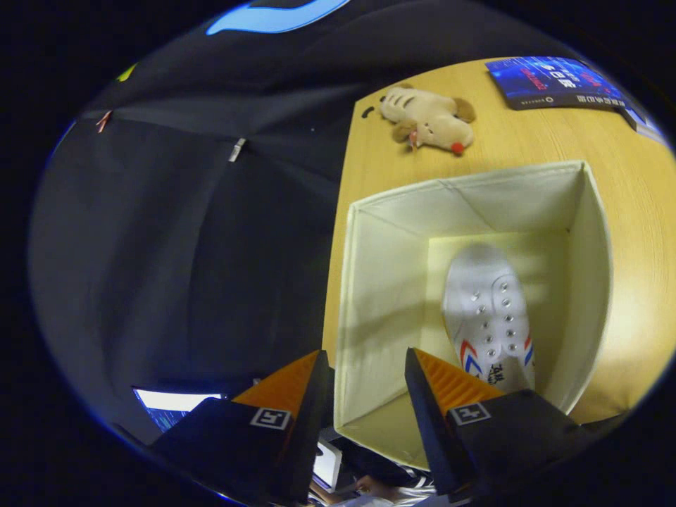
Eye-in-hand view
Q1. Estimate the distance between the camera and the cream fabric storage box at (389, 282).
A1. 23.8 cm

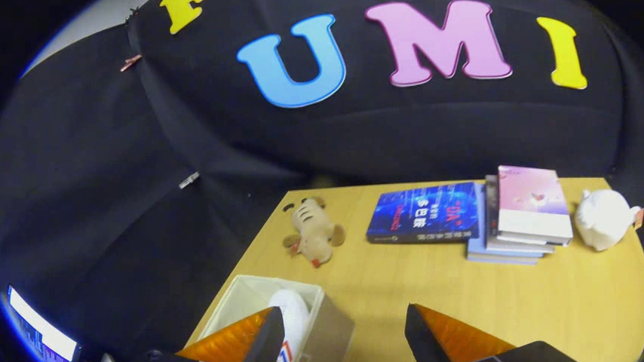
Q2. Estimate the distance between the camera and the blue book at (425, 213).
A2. 54.2 cm

